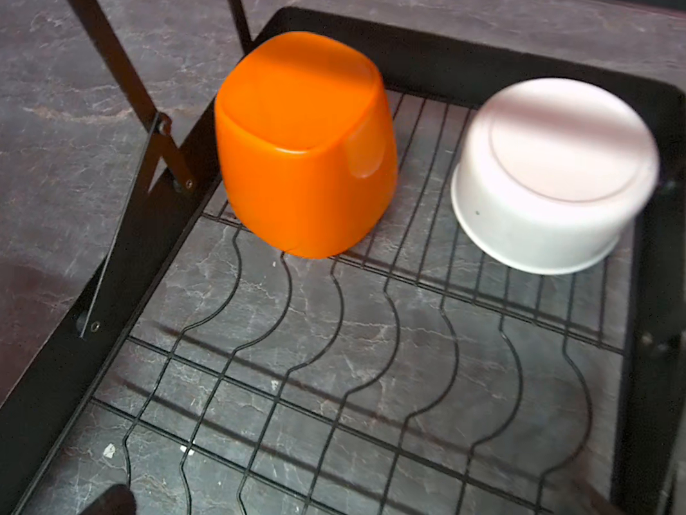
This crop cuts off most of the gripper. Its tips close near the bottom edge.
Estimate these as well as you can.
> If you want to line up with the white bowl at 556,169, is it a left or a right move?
Right
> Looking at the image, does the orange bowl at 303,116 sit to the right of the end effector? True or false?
False
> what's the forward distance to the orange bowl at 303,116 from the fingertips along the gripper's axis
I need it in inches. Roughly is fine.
Roughly 7 inches
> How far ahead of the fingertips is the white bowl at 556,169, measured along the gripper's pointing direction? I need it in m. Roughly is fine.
Roughly 0.17 meters
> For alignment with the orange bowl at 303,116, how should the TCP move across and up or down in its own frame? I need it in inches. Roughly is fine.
Left by 1 inch and up by 2 inches
